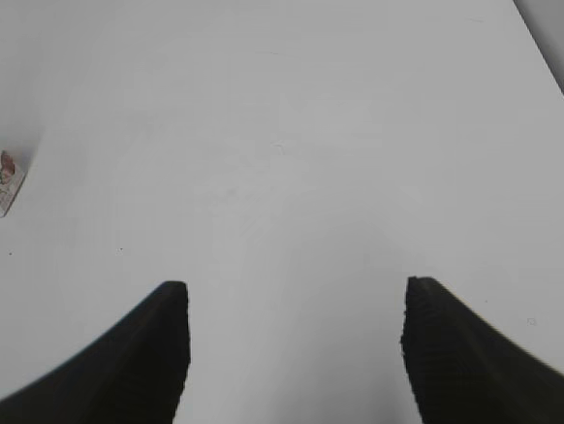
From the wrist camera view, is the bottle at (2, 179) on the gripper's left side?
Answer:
yes
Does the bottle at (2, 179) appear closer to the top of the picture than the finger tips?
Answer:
Yes.
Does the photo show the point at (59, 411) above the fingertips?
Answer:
No.
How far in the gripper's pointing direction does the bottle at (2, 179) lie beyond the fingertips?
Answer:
Around 30.4 cm to go.
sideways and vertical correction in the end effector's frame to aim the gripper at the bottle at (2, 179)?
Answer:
Move 25.5 cm left and 7.2 cm down.
